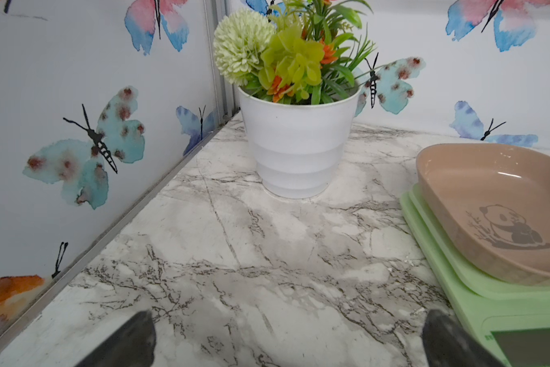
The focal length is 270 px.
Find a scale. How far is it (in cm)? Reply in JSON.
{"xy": [548, 322], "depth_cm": 18.5}
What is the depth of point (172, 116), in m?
0.418
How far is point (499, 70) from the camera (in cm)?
40.9
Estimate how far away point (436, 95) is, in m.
0.450
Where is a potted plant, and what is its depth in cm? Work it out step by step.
Position in the image: (298, 146)
Endpoints: (280, 3), (340, 158)
Span in pixels = √((340 - 280)² + (158 - 3)²) = 166 px
Actual span ≈ 14.8 cm
Distance from the camera = focal length · actual span / span in pixels = 270 · 14.8 / 166 = 24.1 cm
